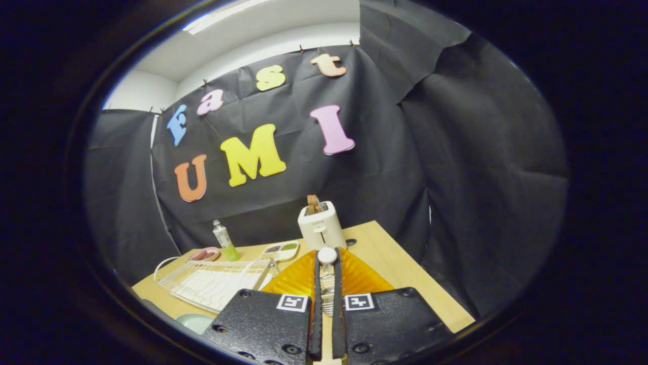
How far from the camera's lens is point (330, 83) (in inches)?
31.65

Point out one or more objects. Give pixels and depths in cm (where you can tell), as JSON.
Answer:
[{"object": "white wire dish rack", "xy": [217, 284]}, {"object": "spoon", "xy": [327, 254]}, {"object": "divided white dish", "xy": [281, 250], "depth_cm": 59.3}, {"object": "orange ribbed plate", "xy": [360, 278]}, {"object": "white toaster", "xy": [321, 228], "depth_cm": 45.6}, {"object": "pink dish", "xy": [204, 254], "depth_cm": 57.5}]

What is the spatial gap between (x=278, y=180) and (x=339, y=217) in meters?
0.376

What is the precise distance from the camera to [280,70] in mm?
785

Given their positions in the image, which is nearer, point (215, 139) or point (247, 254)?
point (247, 254)

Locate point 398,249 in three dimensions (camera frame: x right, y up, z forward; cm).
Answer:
(19.8, -20.6, 40.0)

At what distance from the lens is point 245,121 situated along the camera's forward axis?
78.2cm

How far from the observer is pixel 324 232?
0.457 m

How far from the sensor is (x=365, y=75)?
2.575 feet

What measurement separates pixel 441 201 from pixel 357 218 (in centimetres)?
46.6

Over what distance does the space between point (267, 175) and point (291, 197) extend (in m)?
0.183

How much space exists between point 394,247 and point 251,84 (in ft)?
4.125

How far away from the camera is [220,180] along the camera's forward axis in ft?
2.535

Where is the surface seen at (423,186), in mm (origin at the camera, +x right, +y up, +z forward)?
(541, 1, 815)

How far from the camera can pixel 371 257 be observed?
0.404 metres

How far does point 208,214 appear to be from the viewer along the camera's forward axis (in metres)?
0.762

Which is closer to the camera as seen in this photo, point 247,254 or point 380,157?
point 247,254
